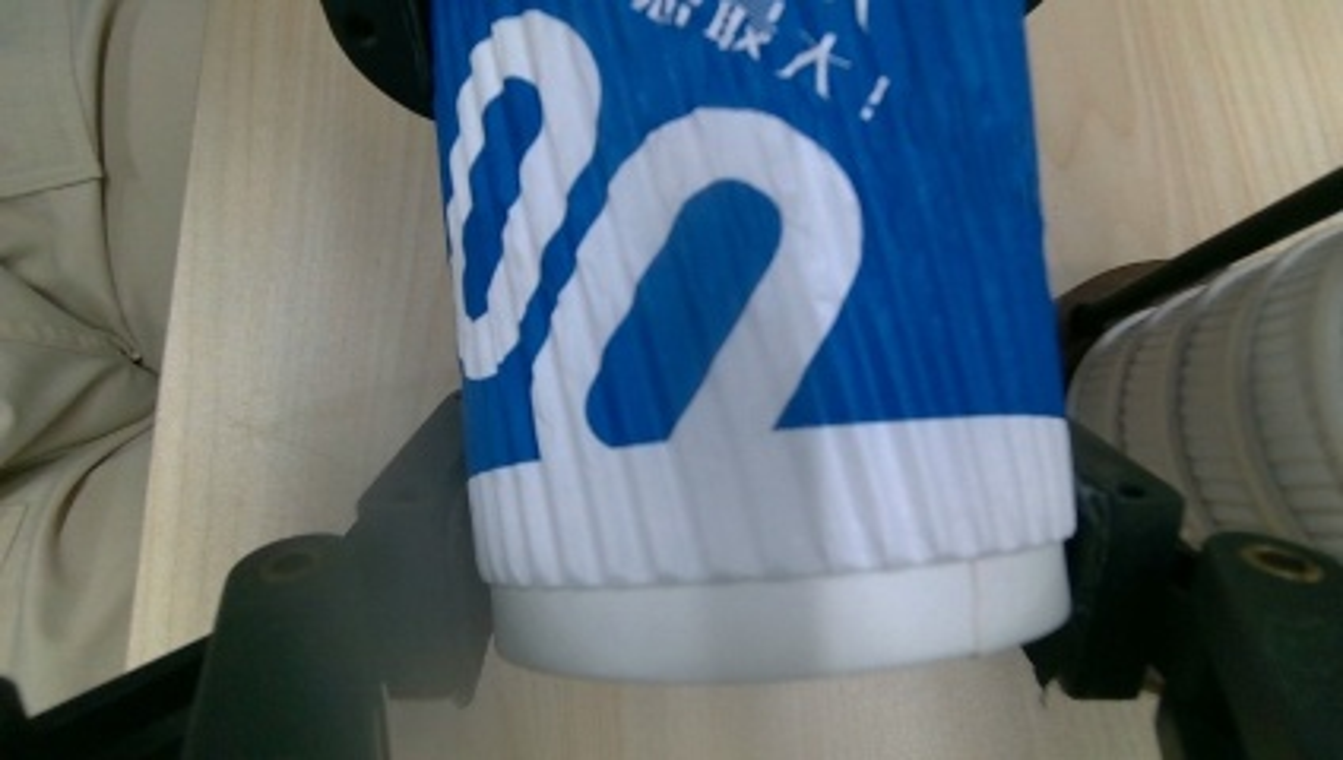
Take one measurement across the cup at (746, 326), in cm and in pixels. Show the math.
Physical size ≈ 5.3 cm
Endpoints: (462, 352), (1049, 300)
Size in pixels = √((1049 − 462)² + (352 − 300)²) = 589 px
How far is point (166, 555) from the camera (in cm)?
15.3
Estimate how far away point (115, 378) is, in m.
0.26
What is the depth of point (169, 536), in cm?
15.4
